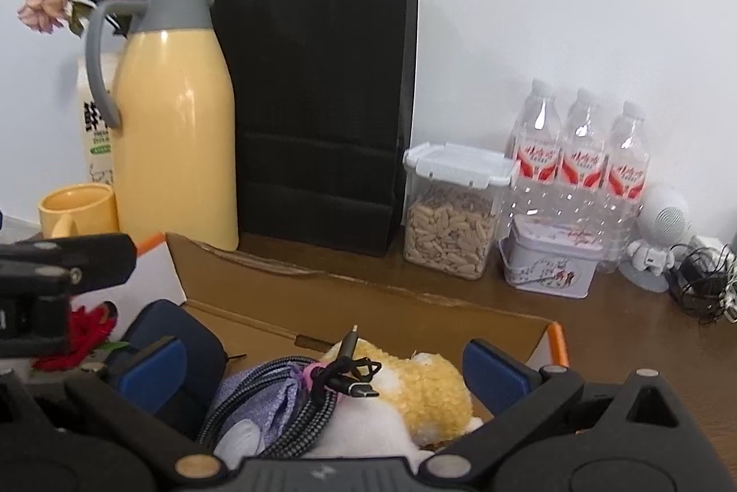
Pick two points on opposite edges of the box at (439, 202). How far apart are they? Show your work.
True size ≈ 10.2 cm
Edges: (407, 193), (497, 220)
Apparent size = sqrt((497 - 407)^2 + (220 - 193)^2) = 94 px
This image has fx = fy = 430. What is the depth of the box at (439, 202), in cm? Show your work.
Depth = focal length * true size / apparent size = 430 * 10.2 / 94 = 46.7 cm
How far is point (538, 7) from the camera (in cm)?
43.1
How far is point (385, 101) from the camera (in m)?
0.433
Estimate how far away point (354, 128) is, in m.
0.459
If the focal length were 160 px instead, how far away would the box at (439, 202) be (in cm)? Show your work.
Depth = focal length * true size / apparent size = 160 * 10.2 / 94 = 17.4 cm
